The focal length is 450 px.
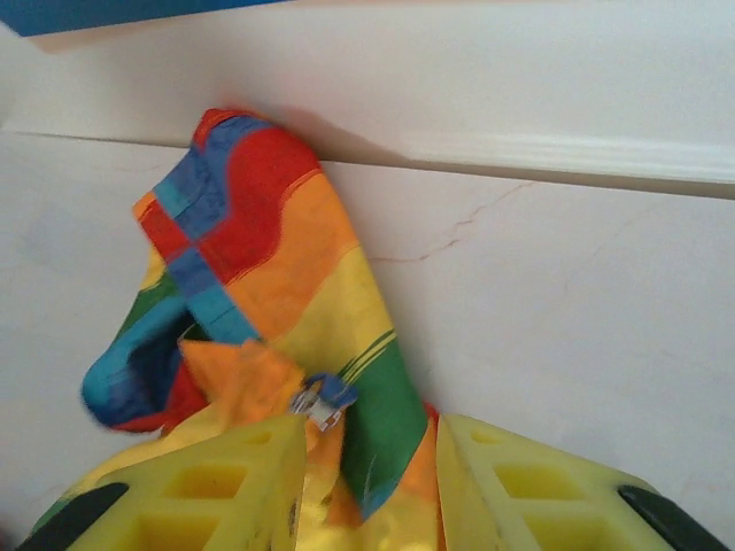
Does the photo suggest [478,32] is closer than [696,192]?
Yes

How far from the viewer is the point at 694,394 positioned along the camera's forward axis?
0.20m

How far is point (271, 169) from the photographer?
0.29m

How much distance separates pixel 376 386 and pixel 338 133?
0.561ft

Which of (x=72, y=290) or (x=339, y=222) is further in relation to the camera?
(x=72, y=290)

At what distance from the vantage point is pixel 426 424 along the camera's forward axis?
21.8 centimetres

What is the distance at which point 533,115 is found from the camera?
0.725 feet

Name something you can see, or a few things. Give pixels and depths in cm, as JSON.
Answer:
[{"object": "hood", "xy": [253, 230], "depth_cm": 30.8}]

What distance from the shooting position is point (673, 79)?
0.18 metres

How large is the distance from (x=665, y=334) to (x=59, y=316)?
1.501 feet

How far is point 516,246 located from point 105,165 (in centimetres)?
41.3

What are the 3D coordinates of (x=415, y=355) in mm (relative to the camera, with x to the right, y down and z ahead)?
(28, 45, 255)

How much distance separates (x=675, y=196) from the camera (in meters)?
0.23

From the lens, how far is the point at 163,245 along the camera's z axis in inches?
13.33

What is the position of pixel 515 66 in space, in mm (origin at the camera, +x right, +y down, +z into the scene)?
(66, -92, 196)

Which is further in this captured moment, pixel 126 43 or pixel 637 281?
pixel 126 43

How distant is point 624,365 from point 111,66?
37.5cm

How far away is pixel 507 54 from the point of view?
0.19 metres
